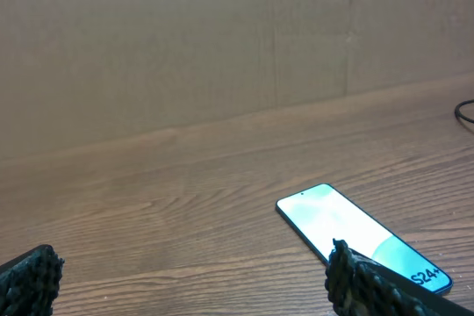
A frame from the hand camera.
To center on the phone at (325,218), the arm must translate right.
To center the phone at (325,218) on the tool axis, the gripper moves 14.0 cm to the right and 12.2 cm down.
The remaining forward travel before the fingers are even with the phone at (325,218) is 17.9 cm.
